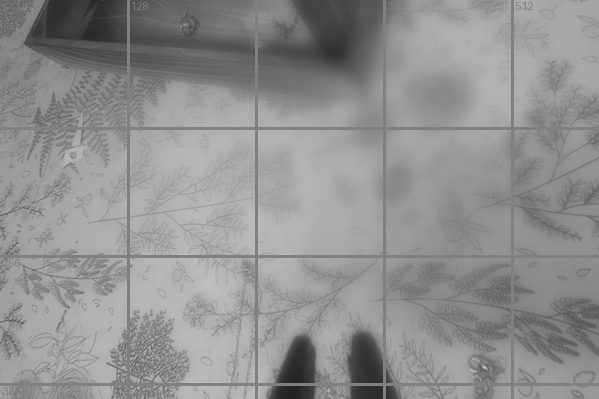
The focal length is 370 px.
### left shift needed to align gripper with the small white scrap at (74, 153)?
Yes.

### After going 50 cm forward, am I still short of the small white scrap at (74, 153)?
No.

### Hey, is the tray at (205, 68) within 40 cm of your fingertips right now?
Yes.

